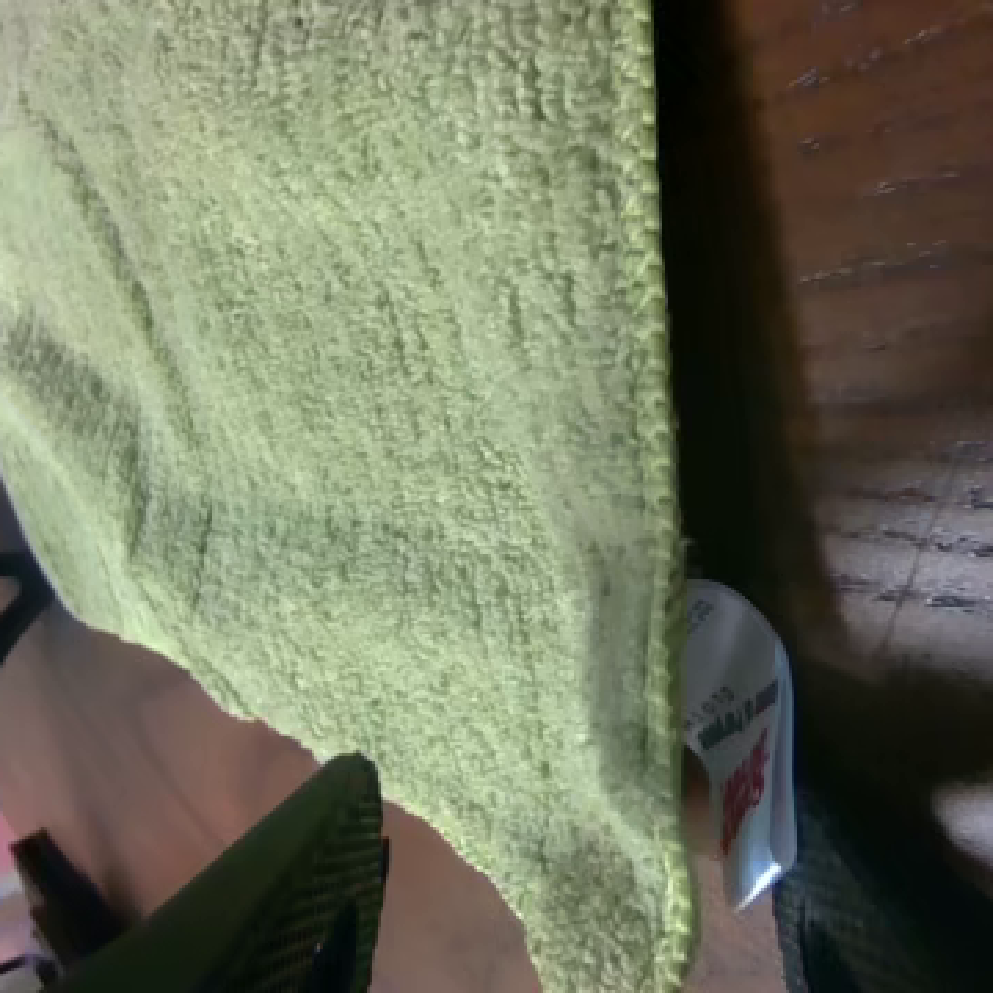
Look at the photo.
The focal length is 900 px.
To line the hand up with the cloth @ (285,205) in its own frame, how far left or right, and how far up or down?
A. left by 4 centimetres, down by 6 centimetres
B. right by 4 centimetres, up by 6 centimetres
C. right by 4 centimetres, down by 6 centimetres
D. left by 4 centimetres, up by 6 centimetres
D
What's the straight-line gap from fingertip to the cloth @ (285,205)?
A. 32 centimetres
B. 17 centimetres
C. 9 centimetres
C
